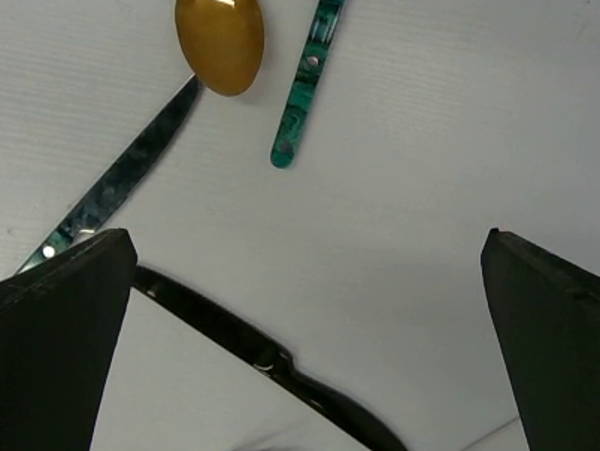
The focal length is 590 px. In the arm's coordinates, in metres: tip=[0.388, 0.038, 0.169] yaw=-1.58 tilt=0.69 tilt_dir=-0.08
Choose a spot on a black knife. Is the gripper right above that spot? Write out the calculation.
Black knife: at (200, 312)
Going straight down, the gripper lands at: (291, 149)
Gap right in the image ≈ -0.051 m
Gap up in the image ≈ -0.091 m
Image right, in the arm's axes = (cos(yaw), sin(yaw)) = (cos(-1.58), sin(-1.58)) = (-0.009, -1.000)
Image up, in the arm's axes = (-sin(yaw), cos(yaw)) = (1.000, -0.009)
Move = gap right × image right + gap up × image up = -0.051 × (-0.009, -1.000) + (-0.091) × (1.000, -0.009) = (-0.091, 0.052) m
New position = tip + move = (0.388, 0.038) + (-0.091, 0.052) = (0.297, 0.090) m
Distance to move = √((-0.091)² + 0.052²) = 0.105 m
Lined up (within 0.02 m)? 0.105 ≥ 0.02, so no
